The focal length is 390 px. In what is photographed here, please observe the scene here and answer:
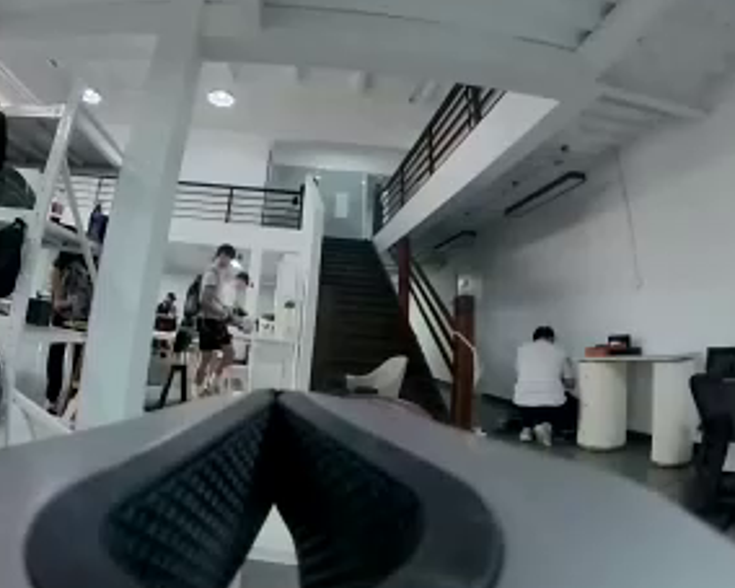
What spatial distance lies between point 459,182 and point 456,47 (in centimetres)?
199.9

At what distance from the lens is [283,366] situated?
390.1 cm

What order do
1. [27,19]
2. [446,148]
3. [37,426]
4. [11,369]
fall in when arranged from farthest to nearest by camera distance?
1. [446,148]
2. [27,19]
3. [11,369]
4. [37,426]

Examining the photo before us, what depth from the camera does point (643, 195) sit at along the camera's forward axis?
10.018ft

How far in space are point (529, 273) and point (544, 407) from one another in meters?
1.819

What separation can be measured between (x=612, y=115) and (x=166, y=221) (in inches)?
131.67

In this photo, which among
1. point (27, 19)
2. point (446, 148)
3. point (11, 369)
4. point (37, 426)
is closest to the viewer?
point (37, 426)

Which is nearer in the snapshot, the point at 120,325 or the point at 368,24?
the point at 120,325

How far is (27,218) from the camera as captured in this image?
972 mm

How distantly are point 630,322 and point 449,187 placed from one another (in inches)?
85.68

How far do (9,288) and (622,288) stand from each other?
416.8 centimetres

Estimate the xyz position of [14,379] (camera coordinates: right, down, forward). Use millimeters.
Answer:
(-1099, 343, 957)

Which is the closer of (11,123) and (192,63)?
(11,123)

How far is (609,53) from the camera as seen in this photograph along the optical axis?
187.8 cm

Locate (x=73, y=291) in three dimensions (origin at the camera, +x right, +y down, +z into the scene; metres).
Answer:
(-2.106, 0.076, 2.353)

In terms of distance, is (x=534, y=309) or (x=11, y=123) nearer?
(x=11, y=123)

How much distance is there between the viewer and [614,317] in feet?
11.245

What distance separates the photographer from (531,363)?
11.165ft

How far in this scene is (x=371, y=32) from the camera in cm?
180.7

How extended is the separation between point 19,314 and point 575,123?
378.3 cm

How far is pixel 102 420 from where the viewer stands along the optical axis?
1.373 m

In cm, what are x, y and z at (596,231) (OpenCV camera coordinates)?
(223.8, -51.3, 362.4)

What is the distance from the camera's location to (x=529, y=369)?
341.1 cm
